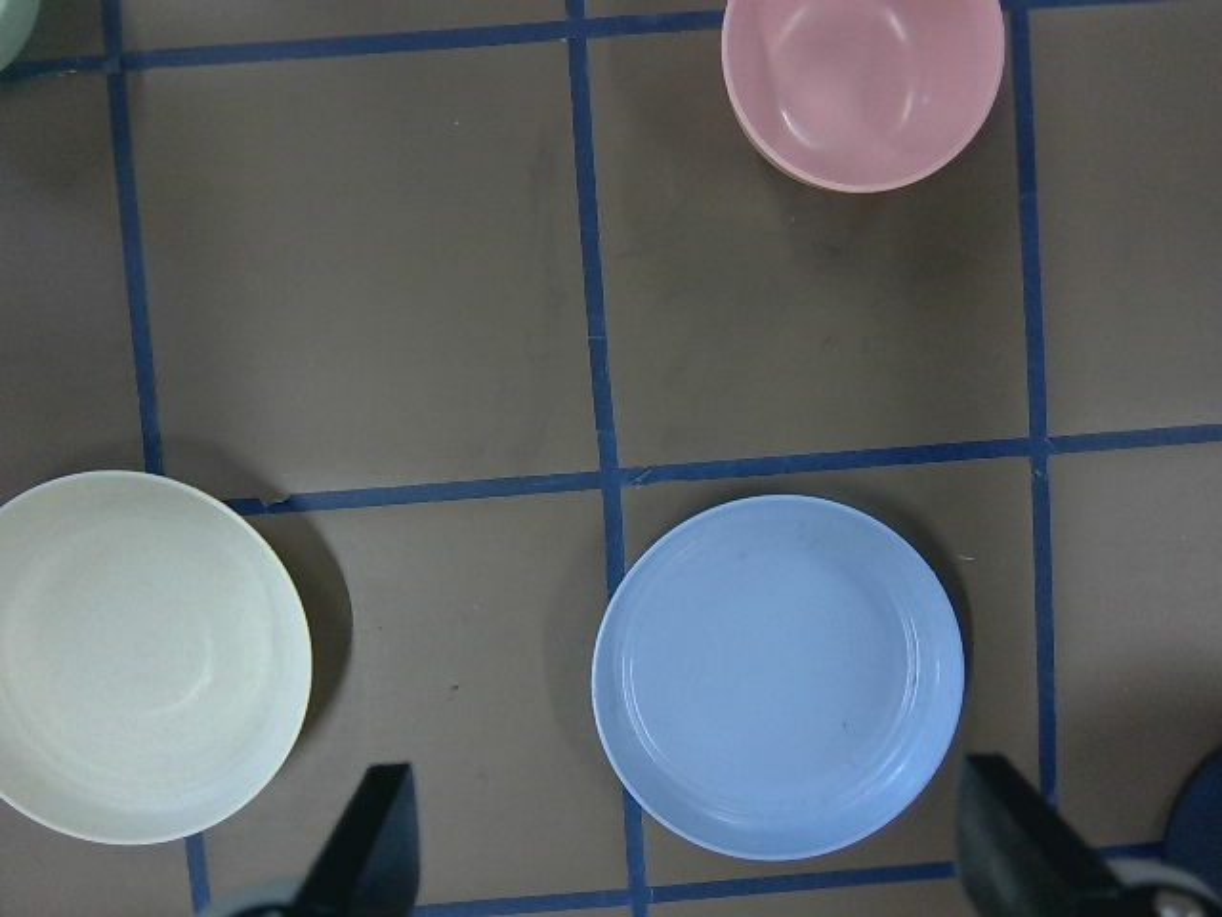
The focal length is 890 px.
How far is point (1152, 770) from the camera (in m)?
0.506
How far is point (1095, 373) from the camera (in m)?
0.490
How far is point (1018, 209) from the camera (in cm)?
48.3
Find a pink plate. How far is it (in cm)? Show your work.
Location: (854, 94)
Edges: (730, 95), (995, 95)
Size in the image = 995 − 730 = 265 px
Physical size ≈ 12.8 cm
Distance from the camera = focal length × physical size / size in the image = 890 × 12.8 / 265 = 43.0 cm
